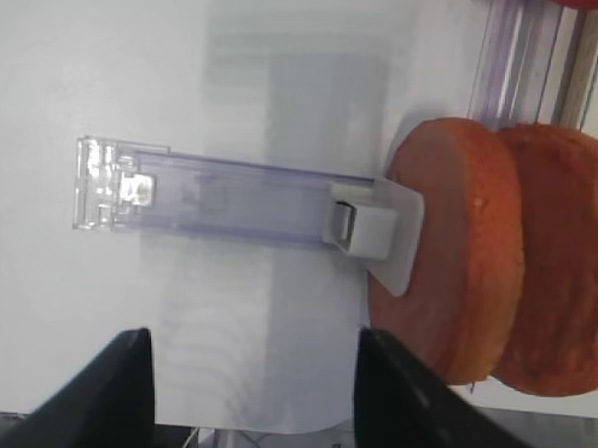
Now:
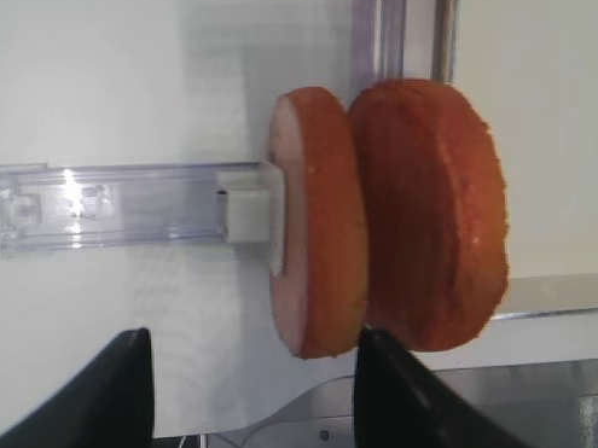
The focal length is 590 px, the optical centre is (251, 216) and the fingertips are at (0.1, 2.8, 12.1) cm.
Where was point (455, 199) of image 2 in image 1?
out of view
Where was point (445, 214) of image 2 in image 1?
[593, 266]
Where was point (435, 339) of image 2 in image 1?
[554, 385]
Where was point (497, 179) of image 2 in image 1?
out of view
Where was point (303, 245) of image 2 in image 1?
[451, 273]
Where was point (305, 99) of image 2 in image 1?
[464, 131]
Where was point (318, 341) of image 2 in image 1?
[452, 369]
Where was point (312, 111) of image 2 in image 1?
[476, 145]
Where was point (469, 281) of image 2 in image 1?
out of view
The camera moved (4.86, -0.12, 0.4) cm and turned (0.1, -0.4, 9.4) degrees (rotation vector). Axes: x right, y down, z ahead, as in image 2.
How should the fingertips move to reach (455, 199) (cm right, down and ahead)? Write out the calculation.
Same point in image 1: out of view, so can't triangulate
Depth ≈ 17.1 cm
Right of the camera = (x - centre x) * depth / focal length = (455 - 251) * 17.1 / 590 = 5.9 cm
Down from the camera = (y - centre y) * depth / focal length = (199 - 216) * 17.1 / 590 = -0.5 cm
Offset = (right, down, depth) - fingertips = (5.9, -0.5, 17.1) - (0.1, 2.8, 12.1) = (5.8, -3.3, 5.0) cm
Would closing now pinch that exact spot? no
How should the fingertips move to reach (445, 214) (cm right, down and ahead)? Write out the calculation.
Same point in image 1: (593, 266)
Lens distortion: small
Corrected for the turn = (593, 266) rotated by (-0.1, 0.4, -9.4) degrees = (602, 210)
Parallax in x = 602 - 445 = 157 px
Pixels from centre = 602 - 251 = 351 px
Depth = (focal length * move right - pixels from centre * move ahead) / parallax = (590 * 4.86 - 351 * 0.4) / 157 = (2867.4 - 140.4) / 157 = 2727 / 157 = 17.4 cm
Right of the camera = (x - centre x) * depth / focal length = (445 - 251) * 17.4 / 590 = 5.7 cm
Down from the camera = (y - centre y) * depth / focal length = (214 - 216) * 17.4 / 590 = -0.1 cm
Offset = (right, down, depth) - fingertips = (5.7, -0.1, 17.4) - (0.1, 2.8, 12.1) = (5.6, -2.9, 5.3) cm
Would closing now pinch that exact spot? no
